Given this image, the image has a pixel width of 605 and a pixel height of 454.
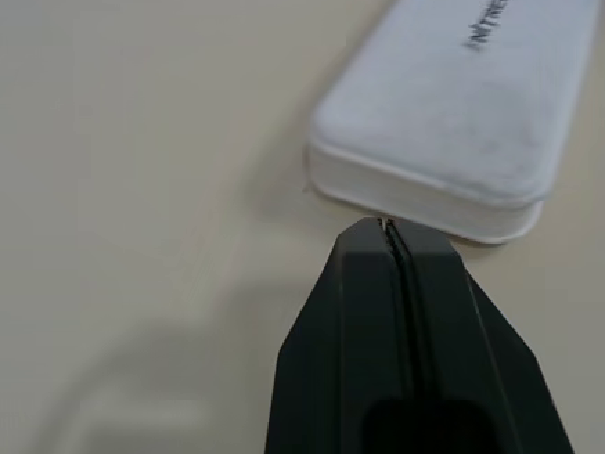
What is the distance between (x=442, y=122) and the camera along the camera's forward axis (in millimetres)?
166

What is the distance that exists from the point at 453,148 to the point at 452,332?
0.107 m

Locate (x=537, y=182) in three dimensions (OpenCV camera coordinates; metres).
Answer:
(0.068, -0.013, 0.152)

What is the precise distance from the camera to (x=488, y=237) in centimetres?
16.5

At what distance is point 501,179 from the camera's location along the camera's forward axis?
152mm

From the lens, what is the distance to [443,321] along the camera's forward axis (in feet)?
0.210

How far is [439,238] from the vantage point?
3.12 inches

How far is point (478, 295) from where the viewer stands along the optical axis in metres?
0.070

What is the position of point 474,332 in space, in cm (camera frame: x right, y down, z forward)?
(2.0, 1.2, 6.3)

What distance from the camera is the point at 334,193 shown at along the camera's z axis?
0.184 metres

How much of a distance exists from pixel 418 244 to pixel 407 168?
0.283ft

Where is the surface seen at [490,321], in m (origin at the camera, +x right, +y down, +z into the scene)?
(0.023, 0.012, 0.067)

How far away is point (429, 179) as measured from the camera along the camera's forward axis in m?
0.159

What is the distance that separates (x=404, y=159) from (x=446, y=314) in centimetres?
10.1

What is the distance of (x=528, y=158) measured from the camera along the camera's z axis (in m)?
0.156
